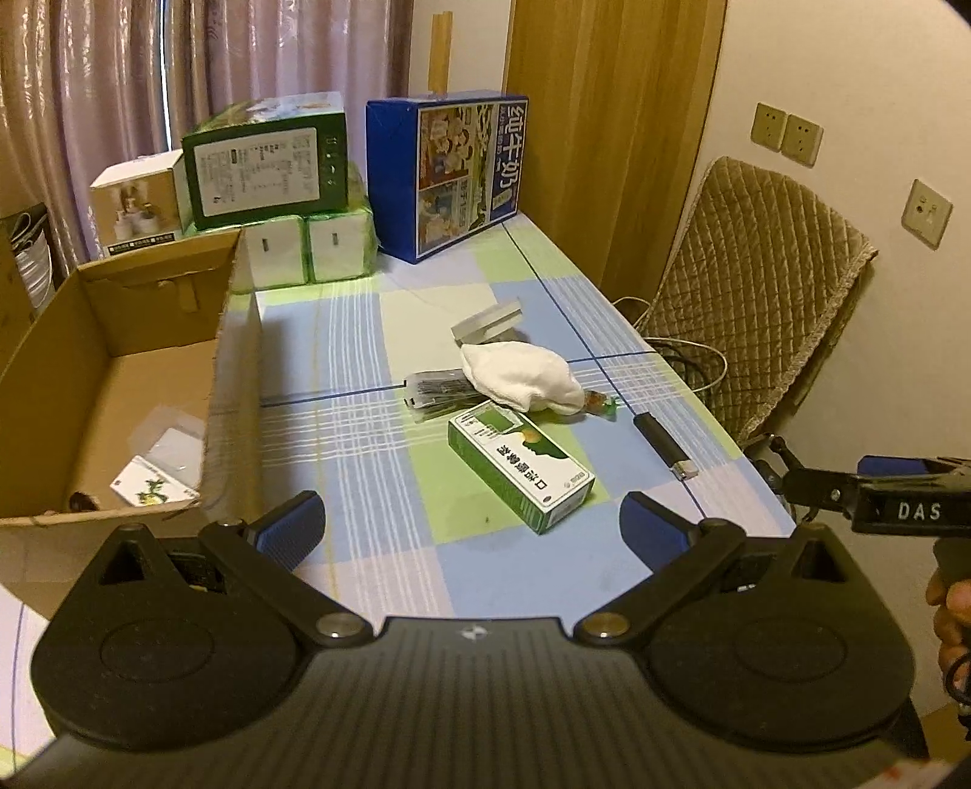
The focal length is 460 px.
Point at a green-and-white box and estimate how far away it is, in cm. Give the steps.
Pixel: (500, 445)
Edge pixels: (490, 487), (543, 433)
Apparent span = √((543 − 490)² + (487 − 433)²) = 76 px
Physical span ≈ 6.0 cm
Depth = focal length × physical span / apparent span = 460 × 6.0 / 76 = 36.3 cm
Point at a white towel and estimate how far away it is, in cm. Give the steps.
Pixel: (524, 376)
Edge pixels: (464, 372), (576, 380)
Apparent span = √((576 − 464)² + (380 − 372)²) = 112 px
Physical span ≈ 9.9 cm
Depth = focal length × physical span / apparent span = 460 × 9.9 / 112 = 40.7 cm
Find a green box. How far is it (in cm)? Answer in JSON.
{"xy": [261, 160], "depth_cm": 44.4}
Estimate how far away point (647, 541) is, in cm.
10.9
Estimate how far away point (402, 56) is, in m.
1.195
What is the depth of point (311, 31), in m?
1.040
